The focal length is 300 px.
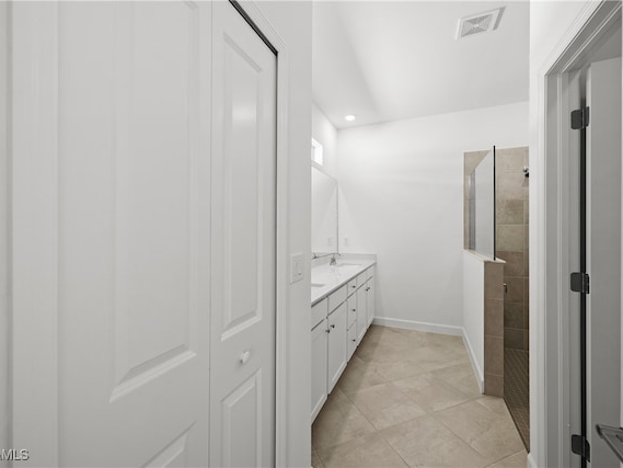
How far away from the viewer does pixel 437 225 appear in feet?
12.6

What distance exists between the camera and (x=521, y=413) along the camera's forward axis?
2146mm

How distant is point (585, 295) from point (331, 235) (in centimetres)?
276

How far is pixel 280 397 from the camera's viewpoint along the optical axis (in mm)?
1168

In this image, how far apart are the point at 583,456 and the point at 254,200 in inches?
70.9

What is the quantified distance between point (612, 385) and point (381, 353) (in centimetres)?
207

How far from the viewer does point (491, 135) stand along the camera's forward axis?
3.63 meters

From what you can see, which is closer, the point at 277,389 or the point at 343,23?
the point at 277,389

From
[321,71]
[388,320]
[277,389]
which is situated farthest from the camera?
[388,320]

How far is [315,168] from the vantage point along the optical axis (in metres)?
3.41

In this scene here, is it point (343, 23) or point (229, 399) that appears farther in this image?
point (343, 23)

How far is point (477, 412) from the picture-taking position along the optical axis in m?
2.18

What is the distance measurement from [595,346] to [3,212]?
74.7 inches

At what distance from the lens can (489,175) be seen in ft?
8.95

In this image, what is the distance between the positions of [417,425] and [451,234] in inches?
93.5

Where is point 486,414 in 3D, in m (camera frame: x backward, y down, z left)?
(-2.15, 1.26, -1.22)

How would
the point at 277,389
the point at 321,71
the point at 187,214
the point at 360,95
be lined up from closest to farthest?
1. the point at 187,214
2. the point at 277,389
3. the point at 321,71
4. the point at 360,95

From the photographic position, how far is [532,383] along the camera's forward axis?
1.55 meters

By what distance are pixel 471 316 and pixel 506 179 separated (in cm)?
150

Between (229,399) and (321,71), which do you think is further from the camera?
(321,71)

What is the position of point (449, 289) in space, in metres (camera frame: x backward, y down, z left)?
(-3.77, 0.69, -1.69)

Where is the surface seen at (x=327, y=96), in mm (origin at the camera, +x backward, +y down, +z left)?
(-3332, -1504, -175)

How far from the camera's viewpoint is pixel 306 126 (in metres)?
1.35
